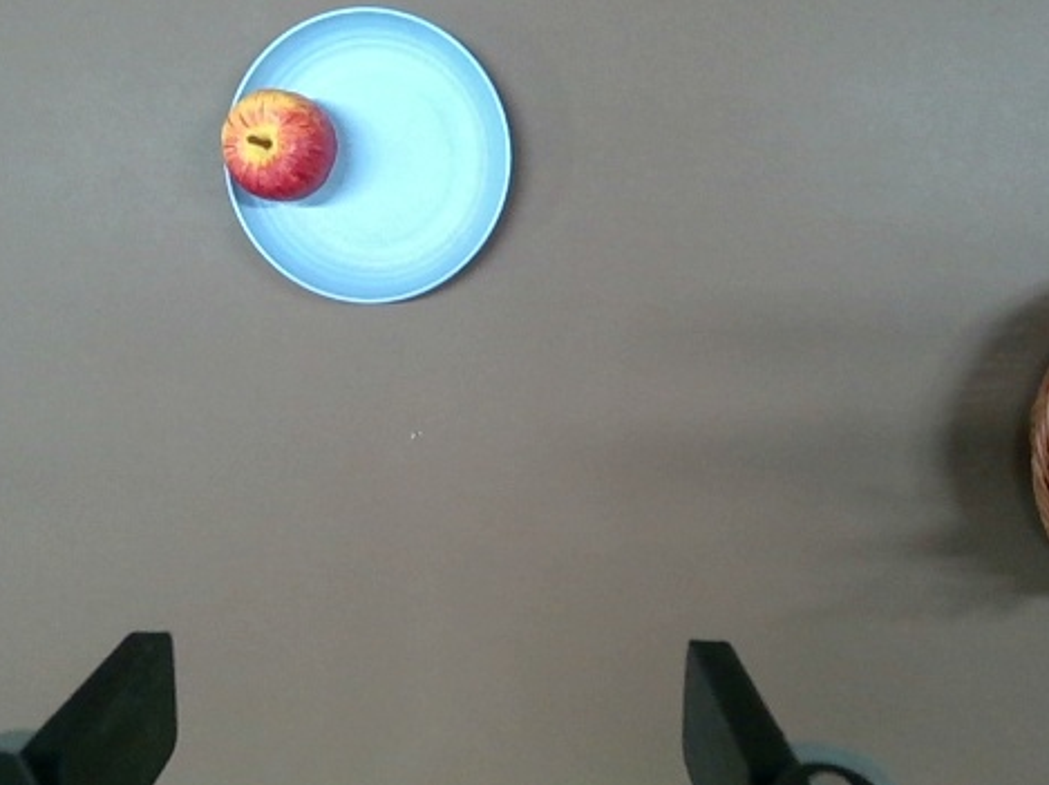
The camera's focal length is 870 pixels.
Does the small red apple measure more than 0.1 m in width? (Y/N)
N
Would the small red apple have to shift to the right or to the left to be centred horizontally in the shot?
right
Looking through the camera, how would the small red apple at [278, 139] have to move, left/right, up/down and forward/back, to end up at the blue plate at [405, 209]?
0.078 m right, then 0.035 m down, then 0.057 m forward
